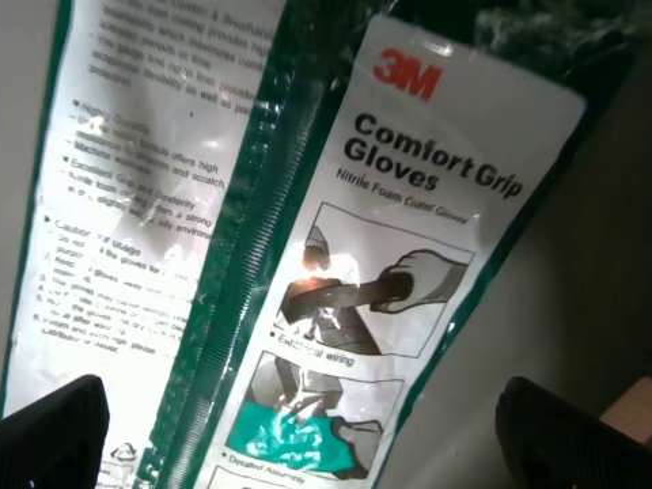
How far away from the viewer does pixel (470,288) sit? Tell me briefly.
Around 13.4 cm.
If I'm looking through this camera, how far away is pixel (554,442)? Tell me briefly.
7.6 cm from the camera.
Between pixel (303,400) and pixel (231,55), which is at greater depth? Tell me briefly.
That would be pixel (303,400).
Pixel (473,196) — depth? Tell me briefly.
Roughly 12.4 cm.
What's the distance to pixel (16,147) from the camera position? Tell me briefly.
11.7 cm from the camera.
Give me the depth of pixel (300,367). Tell me briefly.
Somewhere near 13.5 cm.
Estimate the distance that separates pixel (554,442) and pixel (16,147). Tell me briefly.
Approximately 14.4 cm.
In three-dimensional space, how far apart are pixel (303,400) and pixel (231,55)? Tell me briefly.
I'd say 10.2 cm.
